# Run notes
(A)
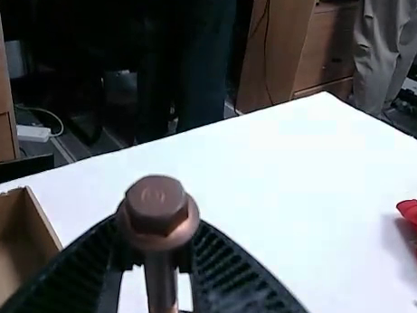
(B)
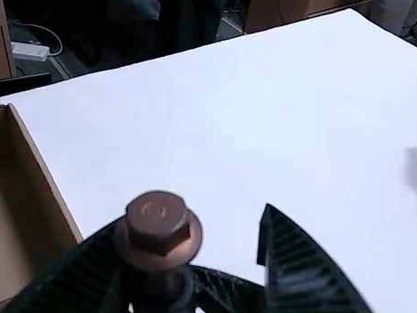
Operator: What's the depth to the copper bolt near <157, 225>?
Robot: It's 9.7 cm away.
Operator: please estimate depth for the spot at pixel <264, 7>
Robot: Depth: 150.1 cm.
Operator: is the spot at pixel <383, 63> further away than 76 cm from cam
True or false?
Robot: False.
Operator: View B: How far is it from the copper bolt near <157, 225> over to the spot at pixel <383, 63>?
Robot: Looks like 48.6 cm.
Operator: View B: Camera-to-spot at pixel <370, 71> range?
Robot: I'd say 49.5 cm.
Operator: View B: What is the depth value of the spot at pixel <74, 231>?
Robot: It's roughly 23.1 cm from the lens.
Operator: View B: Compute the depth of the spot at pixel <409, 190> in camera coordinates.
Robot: It's 36.9 cm away.
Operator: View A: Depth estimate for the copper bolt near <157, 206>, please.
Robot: The camera is 10.6 cm from the copper bolt near <157, 206>.
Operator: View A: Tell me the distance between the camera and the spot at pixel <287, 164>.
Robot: The depth is 50.0 cm.
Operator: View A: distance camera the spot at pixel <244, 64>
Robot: Looks like 159.8 cm.
